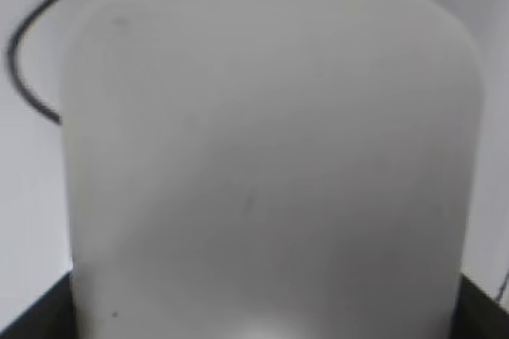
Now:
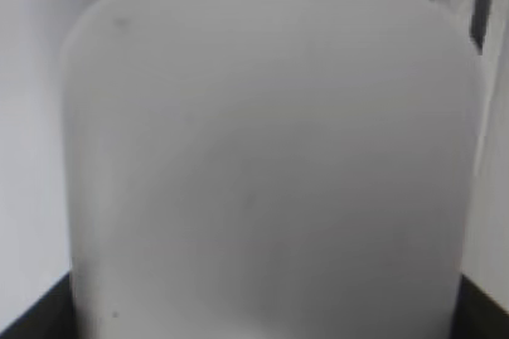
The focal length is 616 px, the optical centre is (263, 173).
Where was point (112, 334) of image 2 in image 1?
moved
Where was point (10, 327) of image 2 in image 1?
on the gripper
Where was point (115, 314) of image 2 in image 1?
moved
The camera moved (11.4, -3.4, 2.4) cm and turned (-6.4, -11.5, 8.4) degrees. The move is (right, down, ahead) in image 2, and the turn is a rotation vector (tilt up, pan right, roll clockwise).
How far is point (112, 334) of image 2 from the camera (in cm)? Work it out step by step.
Match in image 1: it moved, so can't triangulate
Depth by eye ≈ 9.7 cm
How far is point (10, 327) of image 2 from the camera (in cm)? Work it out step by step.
Match in image 1: it moves with the camera, so can't triangulate
Depth by eye ≈ 9.2 cm
